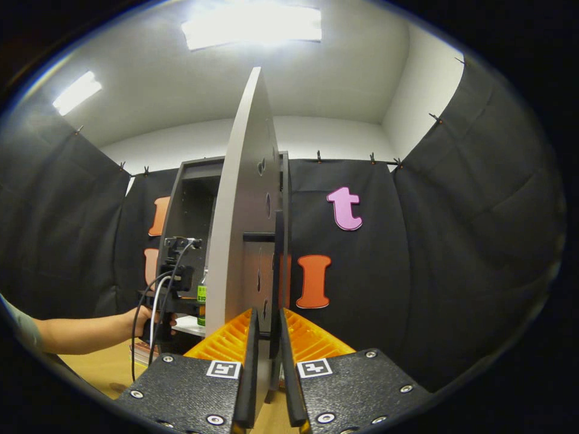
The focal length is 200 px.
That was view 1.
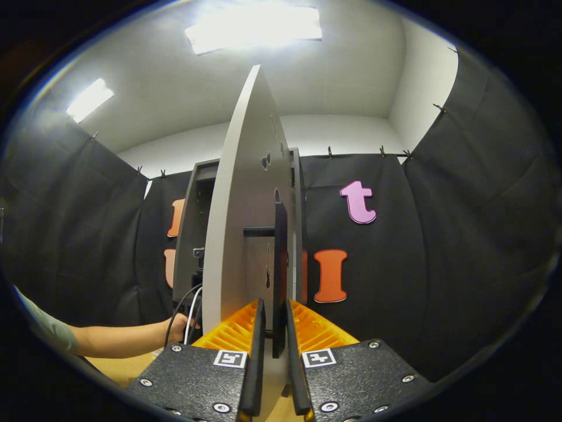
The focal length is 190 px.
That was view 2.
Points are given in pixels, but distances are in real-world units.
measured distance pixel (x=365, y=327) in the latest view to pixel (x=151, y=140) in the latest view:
11.3 feet.
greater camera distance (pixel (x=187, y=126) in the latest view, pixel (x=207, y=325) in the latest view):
Pixel (x=187, y=126) in the latest view.
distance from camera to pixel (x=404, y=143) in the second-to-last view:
5.3 feet.
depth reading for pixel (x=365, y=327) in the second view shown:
2.2 feet.
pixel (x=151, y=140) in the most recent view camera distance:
7.3 feet.
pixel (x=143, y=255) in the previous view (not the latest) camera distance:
3.0 feet.
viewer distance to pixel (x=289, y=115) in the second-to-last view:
6.7 feet.
